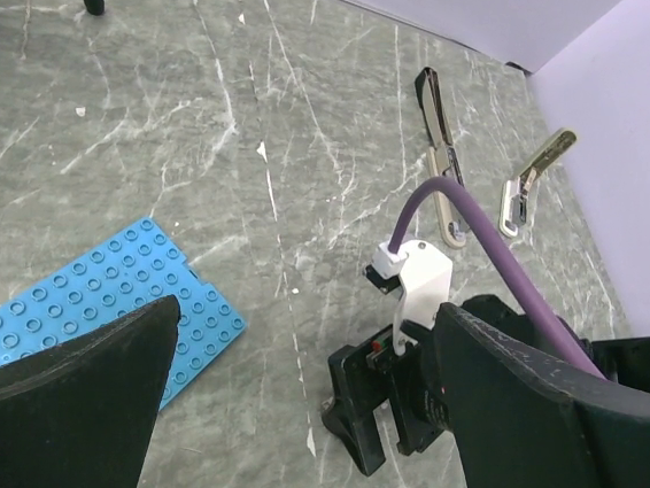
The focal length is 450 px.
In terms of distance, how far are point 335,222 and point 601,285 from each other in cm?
49.5

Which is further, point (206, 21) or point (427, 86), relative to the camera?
point (427, 86)

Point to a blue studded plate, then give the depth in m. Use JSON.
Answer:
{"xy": [85, 311], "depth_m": 0.326}

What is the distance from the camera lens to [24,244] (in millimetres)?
343

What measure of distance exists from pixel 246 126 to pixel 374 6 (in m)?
0.391

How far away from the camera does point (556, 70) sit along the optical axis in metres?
0.887

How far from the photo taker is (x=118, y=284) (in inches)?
13.62

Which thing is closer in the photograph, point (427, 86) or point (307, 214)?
point (307, 214)

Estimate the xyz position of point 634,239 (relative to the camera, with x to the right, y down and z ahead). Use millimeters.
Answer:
(521, -8, 751)

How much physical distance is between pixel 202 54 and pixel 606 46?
2.357 feet

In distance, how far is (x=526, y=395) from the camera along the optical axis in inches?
3.16

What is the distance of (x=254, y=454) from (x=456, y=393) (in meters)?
0.288

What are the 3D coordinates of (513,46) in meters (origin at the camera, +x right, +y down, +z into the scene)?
(0.360, -0.376, 0.862)

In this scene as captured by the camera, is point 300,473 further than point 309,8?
No

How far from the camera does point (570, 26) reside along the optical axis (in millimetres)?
831

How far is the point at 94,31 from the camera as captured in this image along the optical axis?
45.3 centimetres

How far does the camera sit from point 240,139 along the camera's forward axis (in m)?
0.486

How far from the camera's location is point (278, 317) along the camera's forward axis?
42.1cm
